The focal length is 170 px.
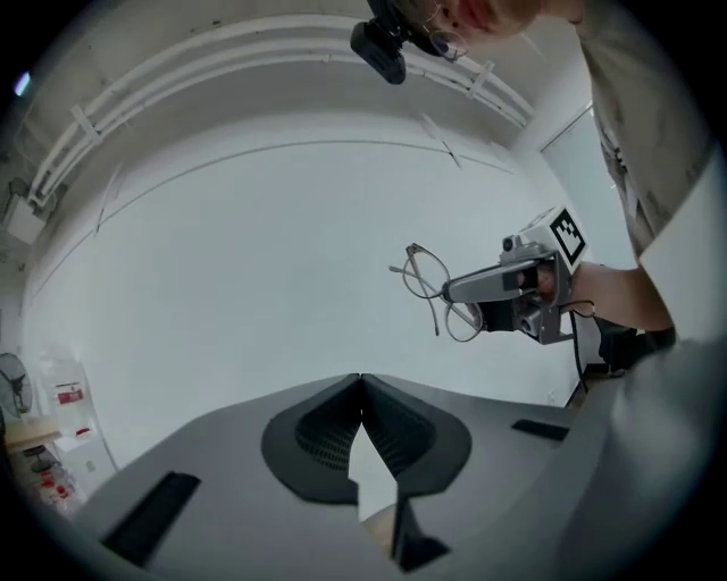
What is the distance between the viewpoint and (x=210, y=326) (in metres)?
0.383

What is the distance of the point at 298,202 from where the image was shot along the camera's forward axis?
537 millimetres

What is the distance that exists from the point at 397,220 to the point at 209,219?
26.67 inches

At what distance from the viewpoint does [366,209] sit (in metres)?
0.580

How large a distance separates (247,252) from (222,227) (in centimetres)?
15.4

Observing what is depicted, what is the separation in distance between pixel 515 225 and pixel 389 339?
1.035 meters

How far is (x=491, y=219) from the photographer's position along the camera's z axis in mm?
734

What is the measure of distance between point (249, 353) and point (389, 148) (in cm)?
105.2

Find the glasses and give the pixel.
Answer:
[431, 287]

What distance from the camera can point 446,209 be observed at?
26.42 inches

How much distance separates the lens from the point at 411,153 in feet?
2.454

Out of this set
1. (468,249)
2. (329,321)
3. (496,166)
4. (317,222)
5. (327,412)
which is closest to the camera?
(327,412)

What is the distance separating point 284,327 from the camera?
0.427 metres

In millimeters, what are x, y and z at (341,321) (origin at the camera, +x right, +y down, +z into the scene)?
(-59, 87, 460)

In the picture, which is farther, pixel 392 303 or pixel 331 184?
pixel 331 184

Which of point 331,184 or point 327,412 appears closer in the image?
point 327,412

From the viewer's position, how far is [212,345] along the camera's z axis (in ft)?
1.217

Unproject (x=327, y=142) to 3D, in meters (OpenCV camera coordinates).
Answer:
(-0.168, -0.704, 0.658)
